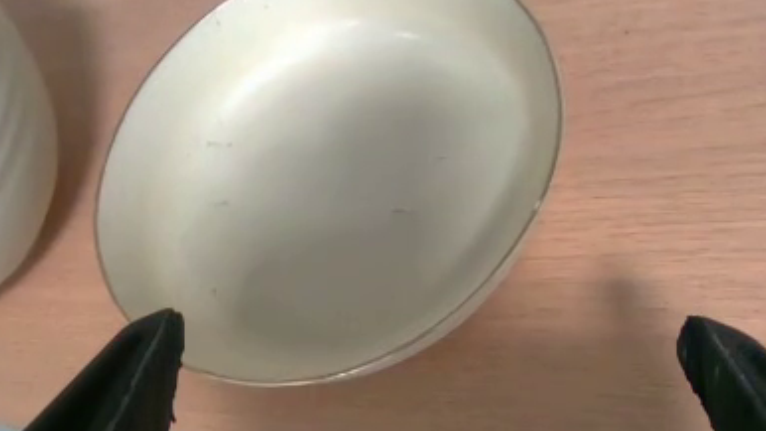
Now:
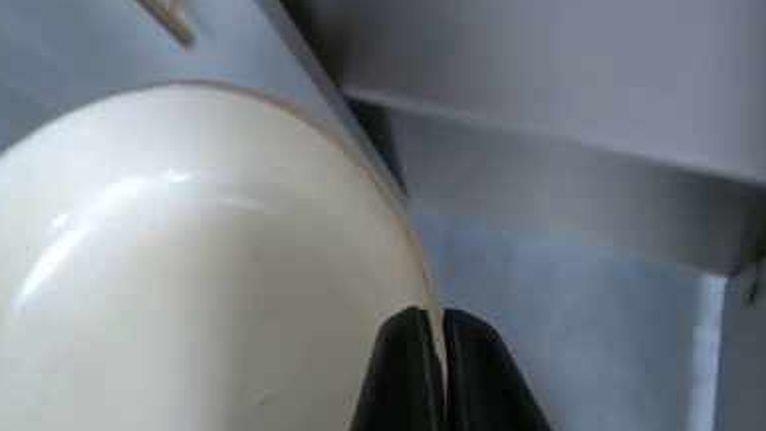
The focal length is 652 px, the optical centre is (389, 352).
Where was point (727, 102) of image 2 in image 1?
out of view
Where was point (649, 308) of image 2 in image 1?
out of view
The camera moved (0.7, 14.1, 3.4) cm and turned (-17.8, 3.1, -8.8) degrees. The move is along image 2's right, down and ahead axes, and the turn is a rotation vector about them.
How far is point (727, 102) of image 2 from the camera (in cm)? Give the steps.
In image 1: out of view, so can't triangulate
Depth by eye ~ 45.6 cm
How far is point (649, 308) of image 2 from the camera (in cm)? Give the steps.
In image 1: out of view, so can't triangulate
Depth by eye ~ 81.6 cm
